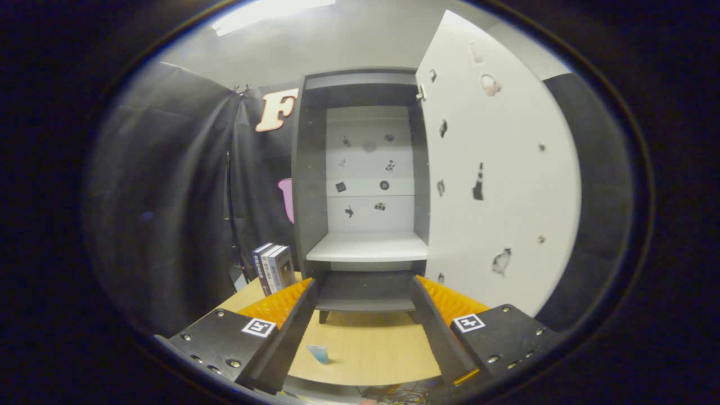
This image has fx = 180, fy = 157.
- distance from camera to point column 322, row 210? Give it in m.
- 0.658 metres
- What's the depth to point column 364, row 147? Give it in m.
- 0.712 metres
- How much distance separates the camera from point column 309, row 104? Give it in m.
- 0.467 metres
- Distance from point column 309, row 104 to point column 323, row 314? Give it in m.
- 0.797 metres
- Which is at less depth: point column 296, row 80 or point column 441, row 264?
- point column 441, row 264
